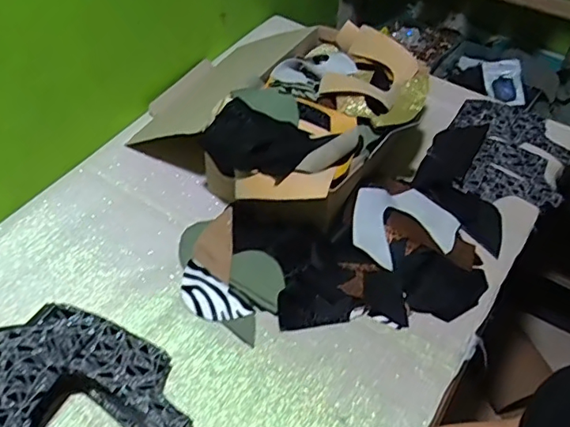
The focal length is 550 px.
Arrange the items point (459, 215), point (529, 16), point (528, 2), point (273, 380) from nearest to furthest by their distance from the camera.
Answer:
point (273, 380), point (459, 215), point (528, 2), point (529, 16)

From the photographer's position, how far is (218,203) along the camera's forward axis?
77.7cm

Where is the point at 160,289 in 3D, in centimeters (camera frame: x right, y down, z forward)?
(-15.5, 9.4, 67.9)

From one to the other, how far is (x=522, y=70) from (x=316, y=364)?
2.354 feet

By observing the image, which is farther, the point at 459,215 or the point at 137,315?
the point at 459,215

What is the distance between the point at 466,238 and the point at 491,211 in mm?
60

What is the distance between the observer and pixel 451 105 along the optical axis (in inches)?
34.06

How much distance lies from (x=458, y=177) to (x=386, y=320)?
0.881 feet

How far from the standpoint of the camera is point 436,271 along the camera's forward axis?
695 millimetres

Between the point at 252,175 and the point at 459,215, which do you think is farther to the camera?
the point at 459,215

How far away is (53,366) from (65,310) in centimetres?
5.6

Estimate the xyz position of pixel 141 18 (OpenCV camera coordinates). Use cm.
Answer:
(-25.8, -35.2, 97.9)

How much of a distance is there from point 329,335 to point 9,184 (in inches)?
20.33

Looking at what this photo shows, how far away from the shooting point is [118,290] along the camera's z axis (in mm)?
685

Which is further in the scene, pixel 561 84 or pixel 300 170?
pixel 561 84

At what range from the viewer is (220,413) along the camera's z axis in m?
0.585

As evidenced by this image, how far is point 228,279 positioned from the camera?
683 mm

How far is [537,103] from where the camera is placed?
3.439 feet

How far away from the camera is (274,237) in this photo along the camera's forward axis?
2.300 feet

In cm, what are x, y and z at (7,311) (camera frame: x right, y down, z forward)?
(-33.6, 11.9, 65.9)

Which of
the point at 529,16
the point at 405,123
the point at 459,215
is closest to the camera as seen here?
the point at 405,123

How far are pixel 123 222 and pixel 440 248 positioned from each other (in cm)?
42.9

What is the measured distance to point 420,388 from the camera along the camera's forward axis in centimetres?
61.6
